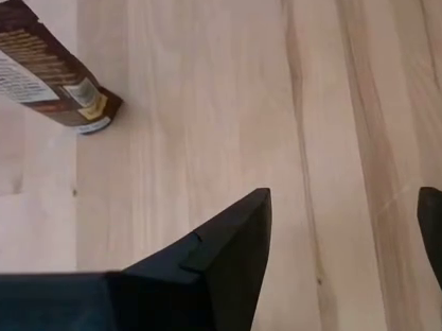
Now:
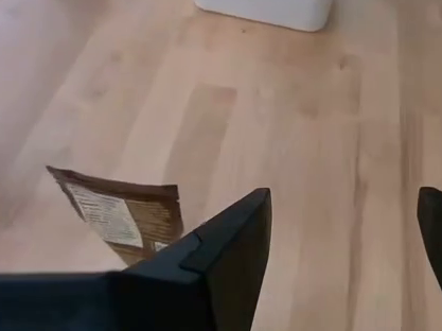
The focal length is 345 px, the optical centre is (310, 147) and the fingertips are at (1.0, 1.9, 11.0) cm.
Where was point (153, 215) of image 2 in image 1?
[30, 49]
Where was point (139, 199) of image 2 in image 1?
out of view
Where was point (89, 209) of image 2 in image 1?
out of view
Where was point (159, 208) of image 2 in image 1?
[27, 36]
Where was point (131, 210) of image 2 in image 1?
[5, 50]
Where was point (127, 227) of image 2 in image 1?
[26, 79]
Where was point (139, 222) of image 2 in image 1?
[28, 65]
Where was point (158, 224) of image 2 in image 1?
[46, 60]
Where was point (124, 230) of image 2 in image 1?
[27, 84]
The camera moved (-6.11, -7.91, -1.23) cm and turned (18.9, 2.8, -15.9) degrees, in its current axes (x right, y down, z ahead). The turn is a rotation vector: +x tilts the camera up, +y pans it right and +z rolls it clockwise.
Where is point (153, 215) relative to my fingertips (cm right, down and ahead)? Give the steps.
Match in image 1: (30, 49)
Lens distortion: small
With the camera's turn undone = (30, 49) rotated by (-18.9, -2.8, 15.9) degrees = (44, 90)
Shift in y = 90 - 215 = -125 px
Pixels from centre = 90 - 147 = -57 px
Depth = (focal length · move down - pixels from centre · move ahead) / shift = (345 · (-7.91) - (-57) · (-1.23)) / (-125) = (-2728.95 - 70.11) / (-125) = -2799.06 / (-125) = 22.4 cm
Right of the camera = (x - centre x) · depth / focal length = (153 - 310) · 22.4 / 345 = -10.2 cm
Down from the camera = (y - centre y) · depth / focal length = (215 - 147) · 22.4 / 345 = 4.4 cm
From the fingertips = (right, down, depth) - fingertips = (-10.2, 4.4, 22.4) - (1.0, 1.9, 11.0) = (-11.2, 2.5, 11.4) cm
Between the fingers? no
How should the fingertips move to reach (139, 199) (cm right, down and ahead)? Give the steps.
Match in image 1: out of view, so can't triangulate
Depth ≈ 21.1 cm
Right of the camera = (x - centre x) · depth / focal length = (139 - 310) · 21.1 / 345 = -10.5 cm
Down from the camera = (y - centre y) · depth / focal length = (199 - 147) · 21.1 / 345 = 3.2 cm
From the fingertips = (right, down, depth) - fingertips = (-10.5, 3.2, 21.1) - (1.0, 1.9, 11.0) = (-11.5, 1.3, 10.1) cm
Between the fingers? no
